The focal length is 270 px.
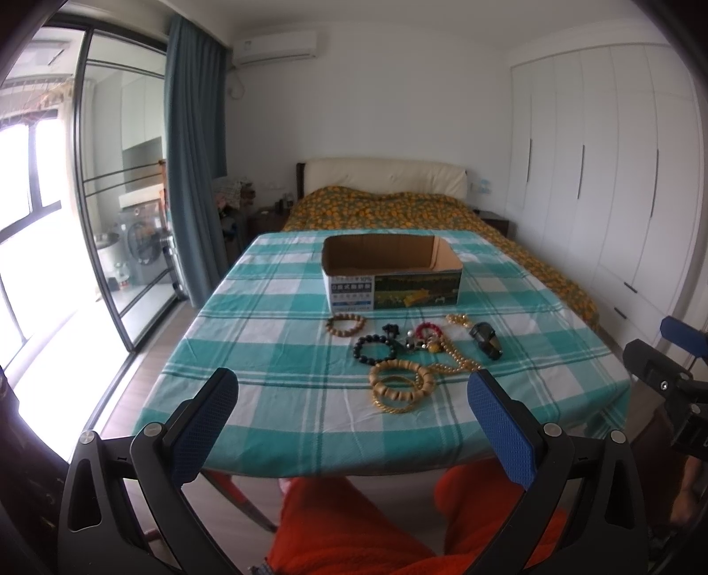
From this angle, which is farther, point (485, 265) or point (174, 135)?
point (174, 135)

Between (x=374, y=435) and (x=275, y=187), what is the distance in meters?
2.765

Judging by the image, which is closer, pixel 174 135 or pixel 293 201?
pixel 174 135

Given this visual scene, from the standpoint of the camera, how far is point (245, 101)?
6.995 ft

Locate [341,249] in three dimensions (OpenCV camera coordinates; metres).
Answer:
(-0.025, -0.110, 0.677)

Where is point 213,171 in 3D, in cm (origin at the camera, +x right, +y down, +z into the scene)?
(-139.6, -123.3, 232.9)

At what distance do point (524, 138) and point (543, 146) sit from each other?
35.2 cm

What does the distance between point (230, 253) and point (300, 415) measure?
7.523 ft

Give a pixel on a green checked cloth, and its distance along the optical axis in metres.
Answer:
(266, 319), 0.518 metres

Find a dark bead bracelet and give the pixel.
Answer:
[374, 350]

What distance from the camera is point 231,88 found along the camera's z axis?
2.027m

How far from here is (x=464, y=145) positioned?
7.970ft

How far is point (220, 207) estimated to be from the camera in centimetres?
208.2

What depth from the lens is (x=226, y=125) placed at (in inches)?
88.33

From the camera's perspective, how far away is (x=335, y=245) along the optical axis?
671 mm

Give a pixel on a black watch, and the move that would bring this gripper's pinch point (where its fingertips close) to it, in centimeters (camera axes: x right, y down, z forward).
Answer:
[486,341], offset (22.3, 4.5, 28.0)

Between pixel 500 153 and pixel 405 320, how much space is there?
2.981m

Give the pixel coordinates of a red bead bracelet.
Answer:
(428, 331)

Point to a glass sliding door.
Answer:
(111, 199)

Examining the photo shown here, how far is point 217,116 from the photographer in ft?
6.837

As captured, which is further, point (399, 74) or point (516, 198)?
point (516, 198)

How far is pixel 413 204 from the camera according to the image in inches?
93.30

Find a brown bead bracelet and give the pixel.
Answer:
[346, 324]
